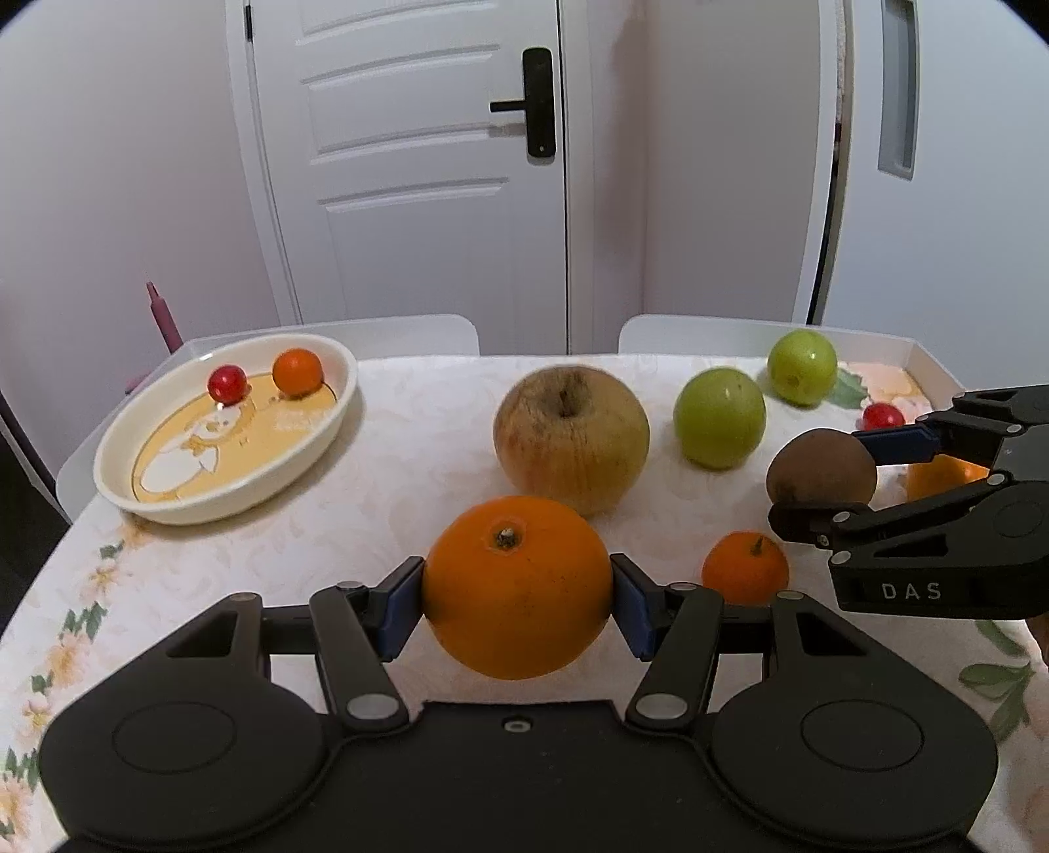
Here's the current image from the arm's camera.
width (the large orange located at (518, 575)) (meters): 0.050
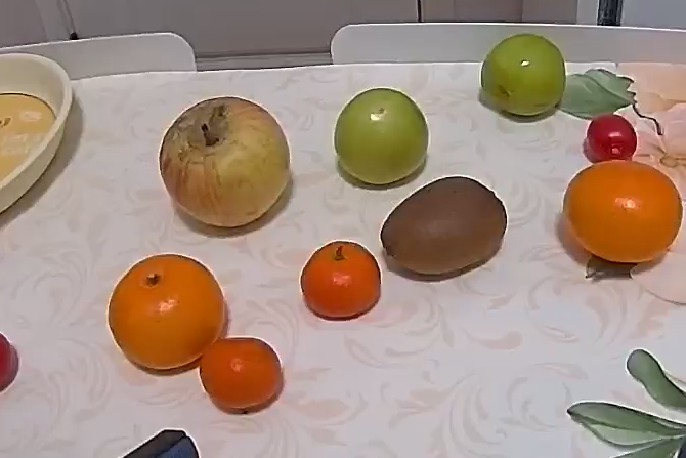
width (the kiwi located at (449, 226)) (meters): 0.064
